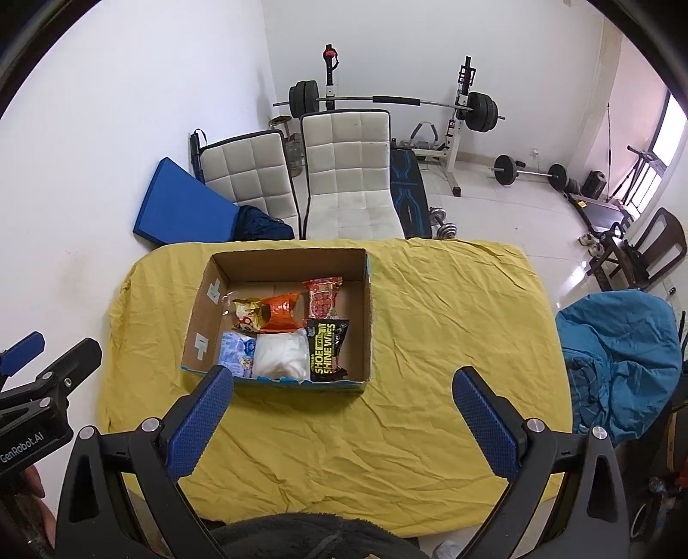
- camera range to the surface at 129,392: 17.2 in
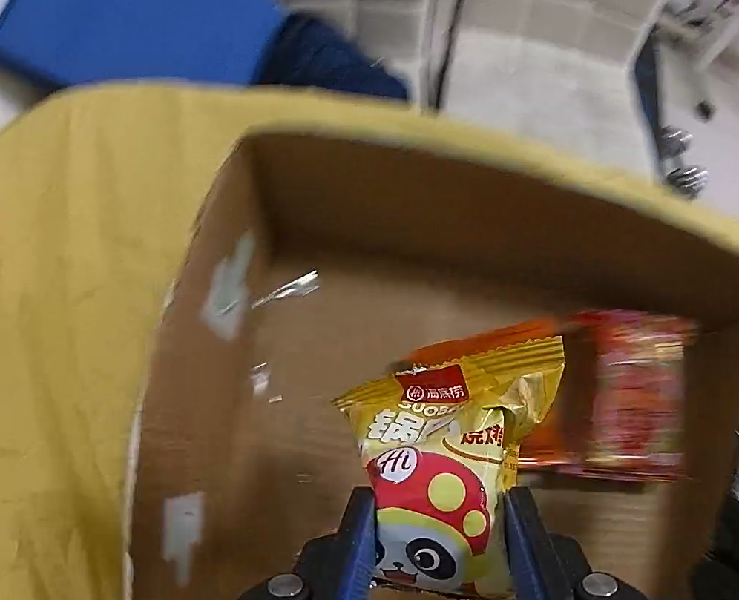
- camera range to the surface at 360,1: 26.9 in
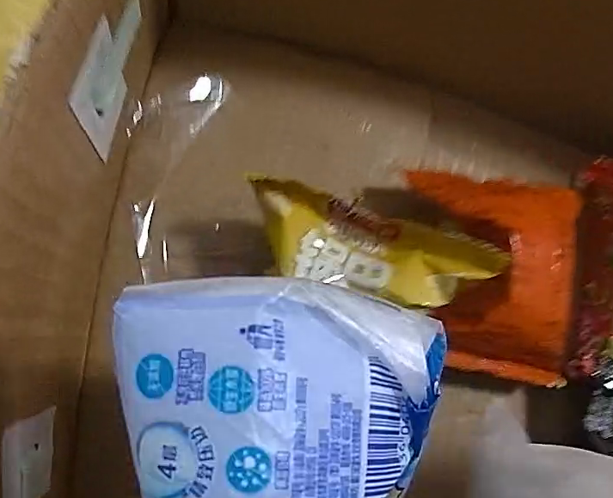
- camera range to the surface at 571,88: 7.9 in
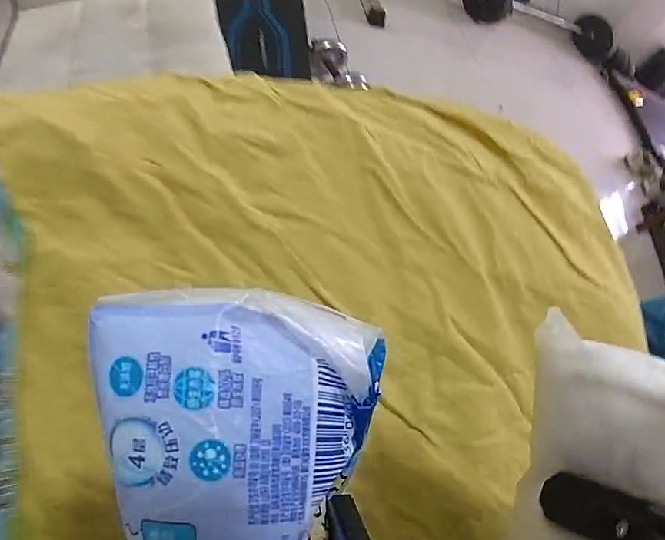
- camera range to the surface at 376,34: 63.9 in
